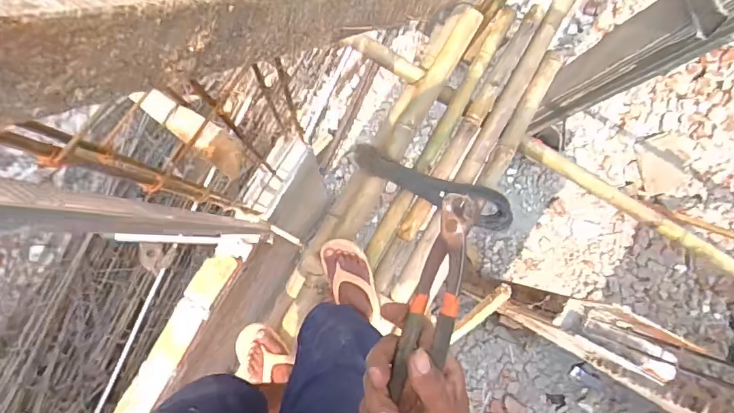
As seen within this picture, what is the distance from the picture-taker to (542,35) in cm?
127.5

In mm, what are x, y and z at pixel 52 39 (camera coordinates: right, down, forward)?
(-109, -58, 176)

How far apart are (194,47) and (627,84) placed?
199.6cm

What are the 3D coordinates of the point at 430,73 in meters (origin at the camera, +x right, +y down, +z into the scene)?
(0.175, -0.358, 1.292)

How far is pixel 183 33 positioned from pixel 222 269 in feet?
3.66

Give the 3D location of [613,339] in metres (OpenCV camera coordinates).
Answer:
(0.710, 0.381, 1.328)

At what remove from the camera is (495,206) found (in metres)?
1.23

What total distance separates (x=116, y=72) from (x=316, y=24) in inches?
7.59

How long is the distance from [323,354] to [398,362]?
1.133 feet

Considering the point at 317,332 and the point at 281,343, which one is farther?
the point at 281,343

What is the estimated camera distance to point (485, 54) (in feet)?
4.17

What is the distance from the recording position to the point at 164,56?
24.1 cm

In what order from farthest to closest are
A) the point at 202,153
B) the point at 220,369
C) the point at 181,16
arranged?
the point at 220,369
the point at 202,153
the point at 181,16

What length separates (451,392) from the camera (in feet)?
1.25

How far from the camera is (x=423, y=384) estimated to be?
0.35 meters

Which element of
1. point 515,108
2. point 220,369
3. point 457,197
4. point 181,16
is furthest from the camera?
point 220,369

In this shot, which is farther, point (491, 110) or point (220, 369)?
point (220, 369)

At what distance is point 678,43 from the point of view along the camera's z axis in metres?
1.51

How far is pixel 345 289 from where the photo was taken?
118.4cm

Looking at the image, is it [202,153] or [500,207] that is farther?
[500,207]

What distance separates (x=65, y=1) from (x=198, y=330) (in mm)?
1243

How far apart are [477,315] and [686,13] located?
1300 mm

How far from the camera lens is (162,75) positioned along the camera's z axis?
0.825 feet
